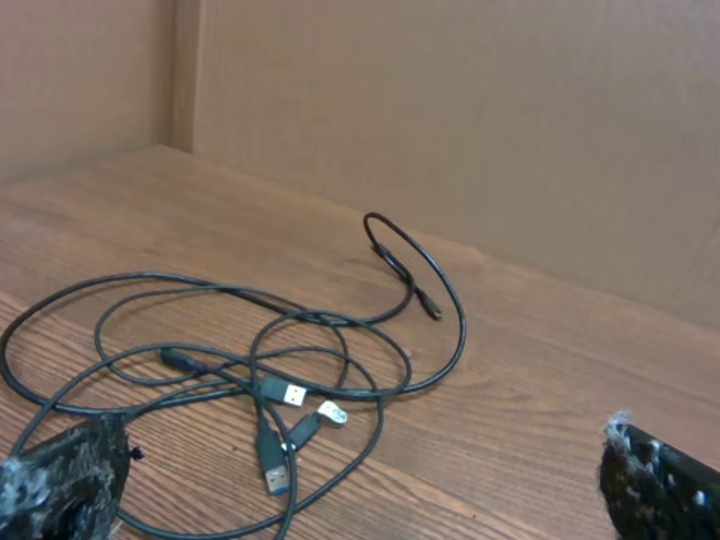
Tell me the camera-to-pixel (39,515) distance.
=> About 7.2 cm
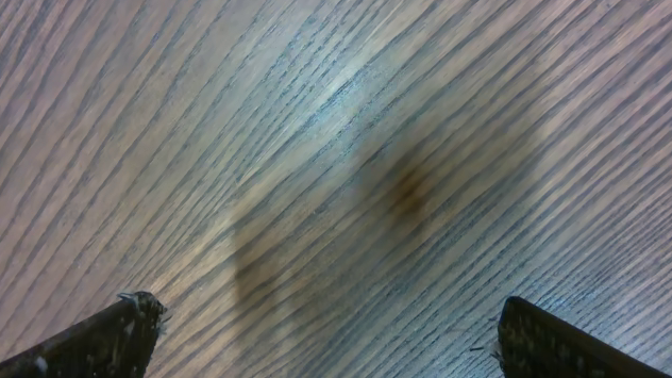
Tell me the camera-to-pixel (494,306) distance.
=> About 13.6 cm
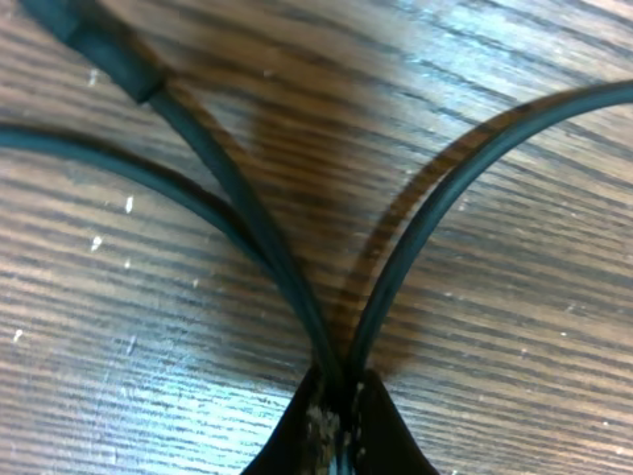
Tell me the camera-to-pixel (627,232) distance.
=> About 8.5 cm
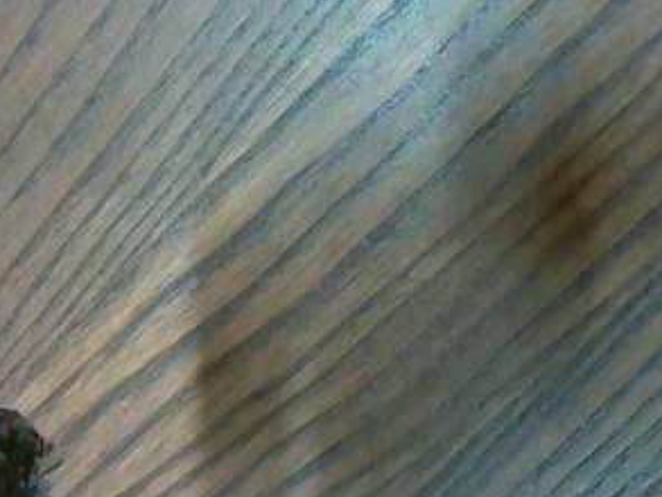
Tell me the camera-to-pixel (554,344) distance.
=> About 13.7 cm
